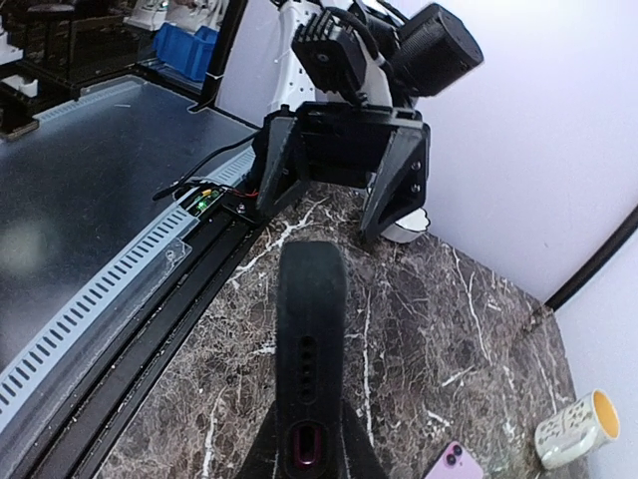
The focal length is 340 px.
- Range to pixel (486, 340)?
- 51.9cm.
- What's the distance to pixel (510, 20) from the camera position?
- 47.1cm.
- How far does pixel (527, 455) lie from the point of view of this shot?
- 36.5cm.
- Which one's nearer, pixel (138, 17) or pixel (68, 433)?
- Pixel (68, 433).
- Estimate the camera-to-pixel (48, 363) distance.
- 24.1cm.
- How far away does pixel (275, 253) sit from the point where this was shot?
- 47.6cm.
